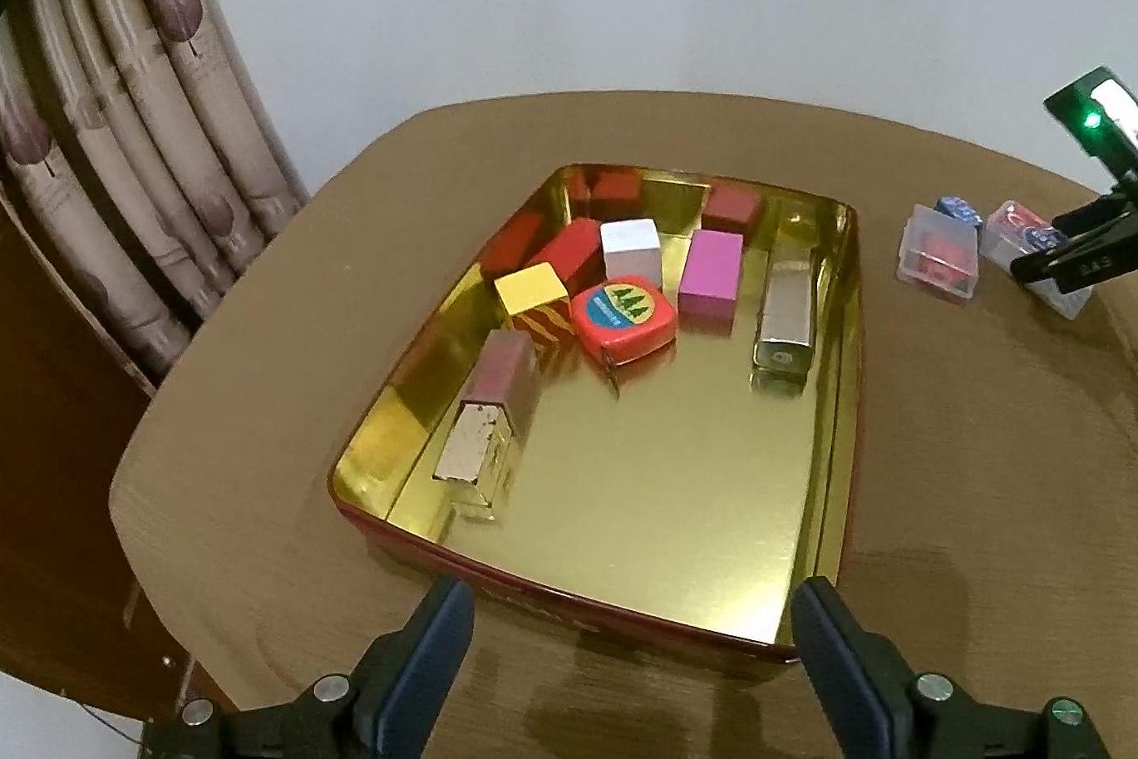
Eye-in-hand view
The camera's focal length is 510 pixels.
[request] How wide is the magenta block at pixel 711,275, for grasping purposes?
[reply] approx. 1.1 inches
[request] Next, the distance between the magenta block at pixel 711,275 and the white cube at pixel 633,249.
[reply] approx. 1.6 inches
